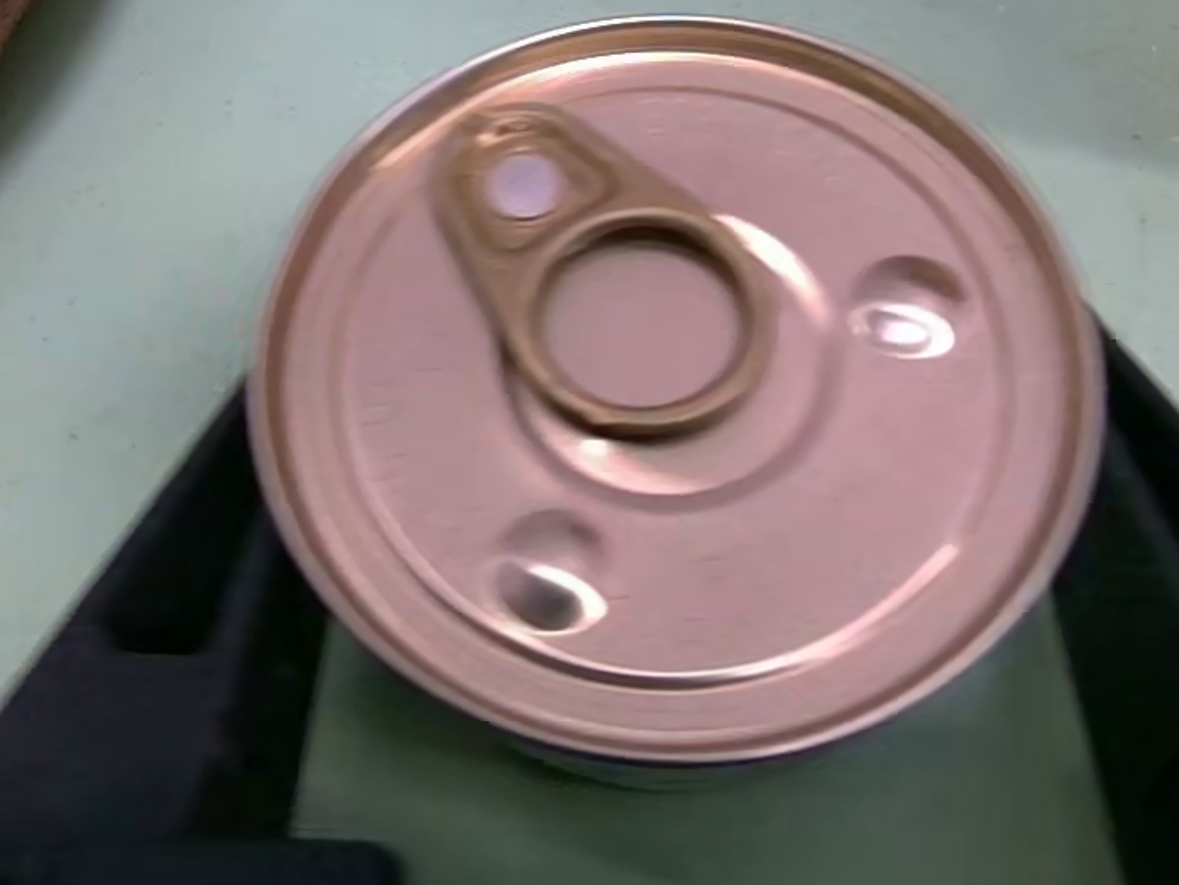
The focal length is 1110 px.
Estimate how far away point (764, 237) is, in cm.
9.1
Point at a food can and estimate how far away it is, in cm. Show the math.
Pixel: (673, 401)
Endpoints: (317, 193), (1042, 591)
Span in the image = √((1042 - 317)² + (591 - 193)²) = 827 px
Physical span ≈ 6.4 cm
Depth = focal length × physical span / span in the image = 1110 × 6.4 / 827 = 8.6 cm
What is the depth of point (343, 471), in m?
0.083
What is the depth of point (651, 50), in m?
0.099
